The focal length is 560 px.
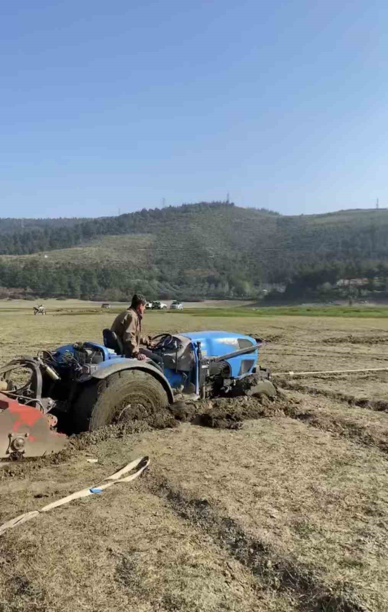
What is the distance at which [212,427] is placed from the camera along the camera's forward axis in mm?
6930

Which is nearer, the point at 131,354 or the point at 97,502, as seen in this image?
the point at 97,502

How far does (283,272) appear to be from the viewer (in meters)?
77.9

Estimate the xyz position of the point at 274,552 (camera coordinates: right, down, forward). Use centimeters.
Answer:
(52, 160, 364)

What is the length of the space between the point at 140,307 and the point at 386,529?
4.06 meters

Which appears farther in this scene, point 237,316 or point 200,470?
point 237,316

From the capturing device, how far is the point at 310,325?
27062 millimetres

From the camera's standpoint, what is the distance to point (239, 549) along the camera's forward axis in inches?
145

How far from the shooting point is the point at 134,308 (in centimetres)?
712

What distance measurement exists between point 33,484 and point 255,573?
2.30m

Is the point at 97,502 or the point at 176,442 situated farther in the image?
the point at 176,442

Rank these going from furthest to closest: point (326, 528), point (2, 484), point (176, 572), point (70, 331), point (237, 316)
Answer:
point (237, 316) > point (70, 331) > point (2, 484) > point (326, 528) > point (176, 572)

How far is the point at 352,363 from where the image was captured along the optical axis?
14.4 metres

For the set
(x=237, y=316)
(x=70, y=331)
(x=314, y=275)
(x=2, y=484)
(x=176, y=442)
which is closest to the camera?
(x=2, y=484)

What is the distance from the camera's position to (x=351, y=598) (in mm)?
3135

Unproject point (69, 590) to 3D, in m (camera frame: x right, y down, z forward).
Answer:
(-0.70, 1.61, 3.18)

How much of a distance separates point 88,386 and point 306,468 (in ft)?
8.01

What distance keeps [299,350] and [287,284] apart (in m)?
55.0

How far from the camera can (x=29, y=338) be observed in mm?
20578

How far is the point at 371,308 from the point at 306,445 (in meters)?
41.0

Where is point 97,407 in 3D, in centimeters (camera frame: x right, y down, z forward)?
(-104, 108, 600)

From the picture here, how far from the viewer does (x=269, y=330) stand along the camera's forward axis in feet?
80.2

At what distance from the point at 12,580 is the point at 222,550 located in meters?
1.31
